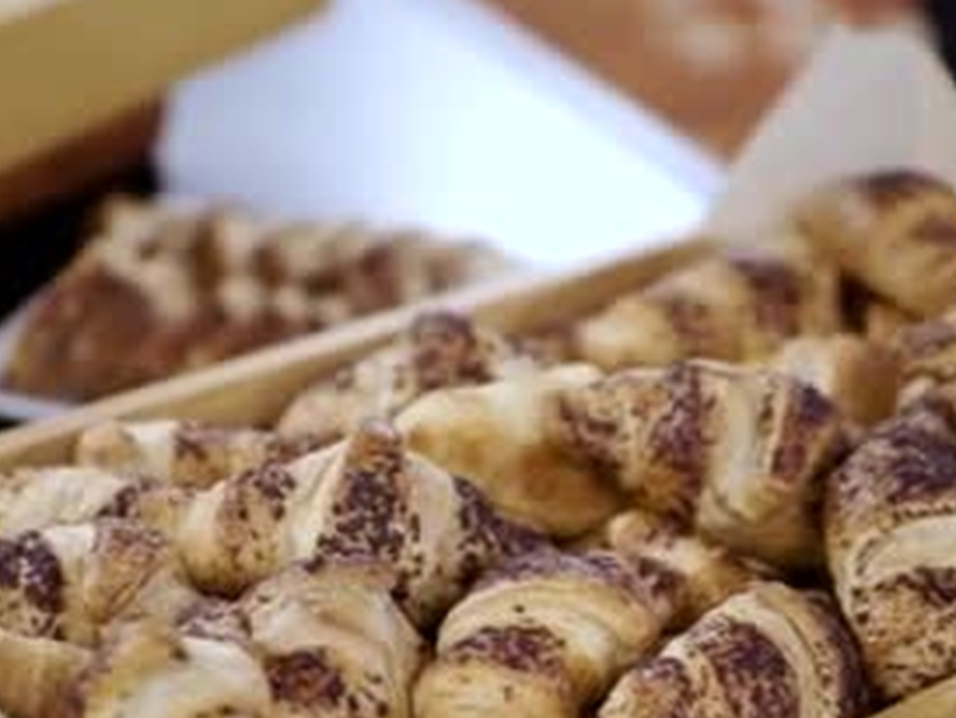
[INFO] the croissant at (344, 523) len: 0.092 m
[INFO] lens-to-pastry in background tray at (215, 292) distance: 1.567 m
[INFO] the croissant at (344, 523) camera depth: 1.119 m
